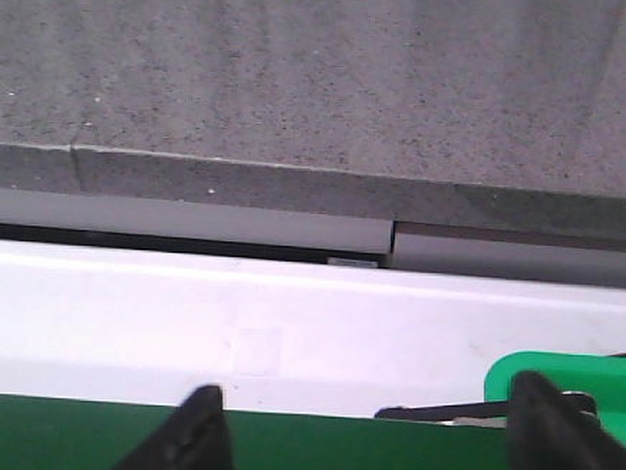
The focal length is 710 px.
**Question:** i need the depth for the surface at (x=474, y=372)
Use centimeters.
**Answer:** Approximately 47.4 cm.

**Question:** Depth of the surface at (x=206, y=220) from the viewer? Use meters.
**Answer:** Approximately 0.543 m.

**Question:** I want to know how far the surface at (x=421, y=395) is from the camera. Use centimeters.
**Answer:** Approximately 45.8 cm.

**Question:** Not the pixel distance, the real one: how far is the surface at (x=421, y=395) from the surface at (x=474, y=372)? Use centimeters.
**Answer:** Approximately 4.3 cm.

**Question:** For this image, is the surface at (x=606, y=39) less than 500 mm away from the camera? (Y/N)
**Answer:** N.

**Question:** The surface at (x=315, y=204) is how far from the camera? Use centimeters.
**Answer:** Approximately 50.6 cm.

